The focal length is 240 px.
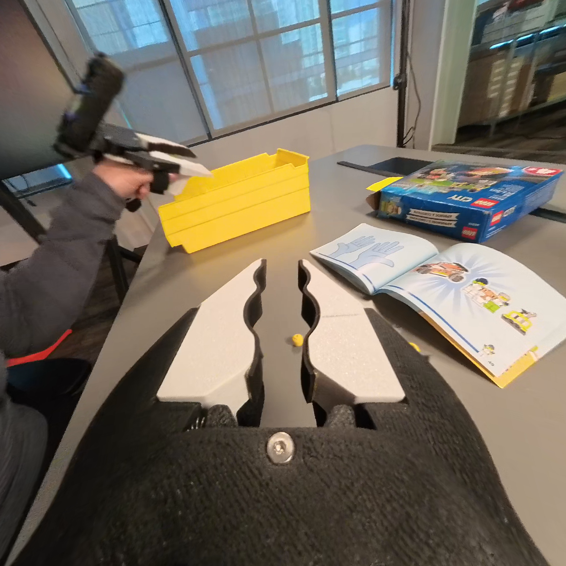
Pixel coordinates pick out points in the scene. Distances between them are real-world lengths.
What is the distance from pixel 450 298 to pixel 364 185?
0.414 metres

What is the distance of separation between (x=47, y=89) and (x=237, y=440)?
172.0 centimetres

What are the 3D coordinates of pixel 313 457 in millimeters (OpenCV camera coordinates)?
(6, 36, 49)

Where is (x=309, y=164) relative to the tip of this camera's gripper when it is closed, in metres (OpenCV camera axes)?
(0.094, -0.401, 0.674)

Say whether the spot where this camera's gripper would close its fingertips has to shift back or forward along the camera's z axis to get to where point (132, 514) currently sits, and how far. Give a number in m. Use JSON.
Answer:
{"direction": "back", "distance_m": 0.112}

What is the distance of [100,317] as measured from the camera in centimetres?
169.9

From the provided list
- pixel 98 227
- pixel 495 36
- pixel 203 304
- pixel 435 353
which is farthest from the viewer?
pixel 495 36

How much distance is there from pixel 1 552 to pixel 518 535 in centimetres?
41.3

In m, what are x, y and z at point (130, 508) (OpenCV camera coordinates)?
(-0.027, 0.040, 0.042)

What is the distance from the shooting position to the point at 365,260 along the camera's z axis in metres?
0.287

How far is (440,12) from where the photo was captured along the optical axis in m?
2.291

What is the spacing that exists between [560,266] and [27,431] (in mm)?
614

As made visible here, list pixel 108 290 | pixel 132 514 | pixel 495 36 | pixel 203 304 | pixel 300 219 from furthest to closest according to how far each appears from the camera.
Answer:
pixel 495 36 > pixel 108 290 > pixel 300 219 > pixel 203 304 > pixel 132 514

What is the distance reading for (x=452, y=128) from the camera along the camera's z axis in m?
2.905

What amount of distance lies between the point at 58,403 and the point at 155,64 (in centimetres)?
302.3

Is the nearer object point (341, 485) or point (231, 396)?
point (341, 485)

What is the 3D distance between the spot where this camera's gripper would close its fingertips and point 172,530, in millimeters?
127

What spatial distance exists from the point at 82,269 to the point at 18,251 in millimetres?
3134

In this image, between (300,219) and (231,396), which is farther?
(300,219)

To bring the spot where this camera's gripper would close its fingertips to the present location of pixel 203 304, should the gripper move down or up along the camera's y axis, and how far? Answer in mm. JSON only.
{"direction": "down", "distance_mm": 22}

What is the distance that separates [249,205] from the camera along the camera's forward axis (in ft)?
1.467

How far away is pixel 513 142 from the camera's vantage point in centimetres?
250.9

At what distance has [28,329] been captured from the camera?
1.127 ft

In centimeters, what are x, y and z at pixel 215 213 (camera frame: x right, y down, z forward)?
(-12.5, -12.7, 43.7)

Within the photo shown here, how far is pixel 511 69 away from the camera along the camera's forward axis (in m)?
2.512

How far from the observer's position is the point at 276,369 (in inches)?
8.64

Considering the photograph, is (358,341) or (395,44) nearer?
(358,341)
